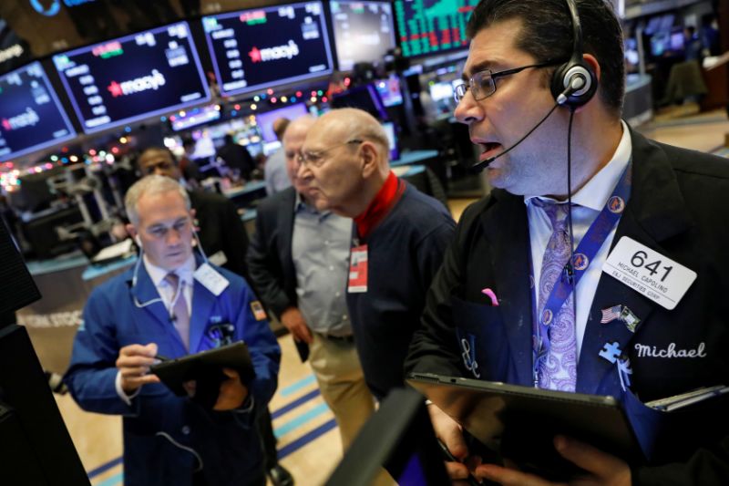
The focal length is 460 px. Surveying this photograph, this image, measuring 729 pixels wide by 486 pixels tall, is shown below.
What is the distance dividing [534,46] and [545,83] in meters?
0.09

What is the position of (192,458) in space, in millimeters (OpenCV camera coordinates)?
(-614, 769, 1638)

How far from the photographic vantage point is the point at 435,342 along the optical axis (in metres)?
1.34

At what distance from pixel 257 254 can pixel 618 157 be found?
81.6 inches

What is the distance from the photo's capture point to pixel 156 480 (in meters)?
1.65

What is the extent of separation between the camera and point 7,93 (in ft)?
13.0

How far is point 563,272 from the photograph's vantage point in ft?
3.39

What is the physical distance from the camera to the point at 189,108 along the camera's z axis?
4.27m

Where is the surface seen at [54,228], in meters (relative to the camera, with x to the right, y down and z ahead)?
(-3.18, -0.15, 4.69)

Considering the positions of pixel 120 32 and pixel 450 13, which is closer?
pixel 120 32

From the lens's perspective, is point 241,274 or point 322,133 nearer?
point 322,133

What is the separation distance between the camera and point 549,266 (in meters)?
1.09

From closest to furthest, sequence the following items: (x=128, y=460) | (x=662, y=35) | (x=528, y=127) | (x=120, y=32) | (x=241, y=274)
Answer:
(x=528, y=127) → (x=128, y=460) → (x=241, y=274) → (x=120, y=32) → (x=662, y=35)

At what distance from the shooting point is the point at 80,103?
13.0 feet

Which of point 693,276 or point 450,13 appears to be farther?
point 450,13

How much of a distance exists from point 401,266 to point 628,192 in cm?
94

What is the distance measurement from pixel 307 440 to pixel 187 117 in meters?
4.21

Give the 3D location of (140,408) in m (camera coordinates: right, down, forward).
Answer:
(-0.80, 0.60, 1.64)

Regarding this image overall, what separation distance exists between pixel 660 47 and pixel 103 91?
1629 cm

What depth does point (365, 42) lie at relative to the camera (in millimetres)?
5324

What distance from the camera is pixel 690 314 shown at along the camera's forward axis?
2.85ft

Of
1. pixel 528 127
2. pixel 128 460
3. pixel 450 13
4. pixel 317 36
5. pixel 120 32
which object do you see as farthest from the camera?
pixel 450 13

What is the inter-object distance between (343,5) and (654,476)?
200 inches
